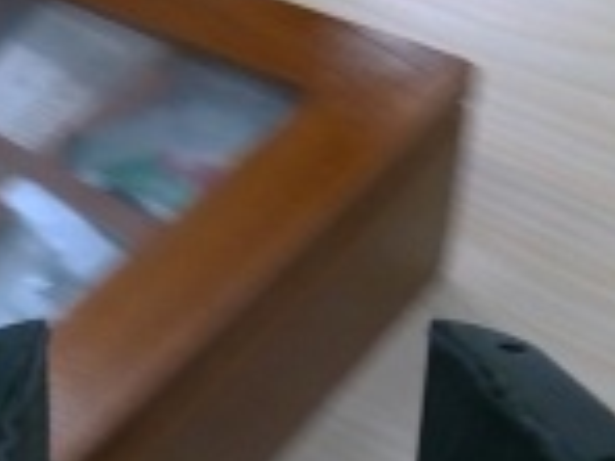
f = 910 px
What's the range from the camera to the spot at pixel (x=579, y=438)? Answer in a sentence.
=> The distance from the camera to the spot at pixel (x=579, y=438) is 3.1 inches.
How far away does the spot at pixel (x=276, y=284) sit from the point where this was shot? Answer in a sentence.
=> Seen from the camera, the spot at pixel (x=276, y=284) lies at a depth of 6.6 inches.
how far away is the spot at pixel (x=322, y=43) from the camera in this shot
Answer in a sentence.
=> The spot at pixel (x=322, y=43) sits 8.3 inches from the camera.
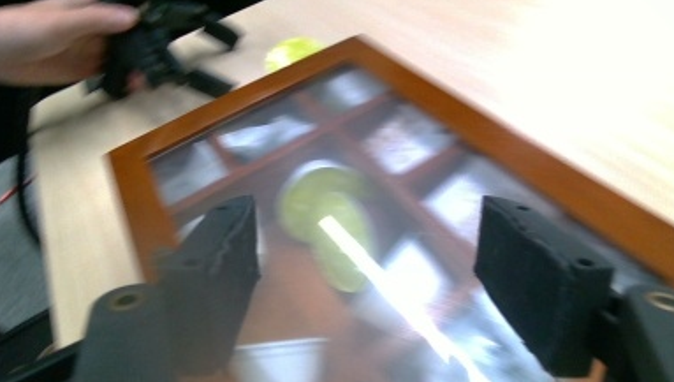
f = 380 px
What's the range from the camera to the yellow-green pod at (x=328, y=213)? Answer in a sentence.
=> The distance from the camera to the yellow-green pod at (x=328, y=213) is 8.1 inches.
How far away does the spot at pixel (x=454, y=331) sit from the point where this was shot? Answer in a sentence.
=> Seen from the camera, the spot at pixel (x=454, y=331) lies at a depth of 6.2 inches.
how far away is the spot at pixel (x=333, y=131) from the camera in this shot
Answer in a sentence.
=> The spot at pixel (x=333, y=131) sits 9.5 inches from the camera.
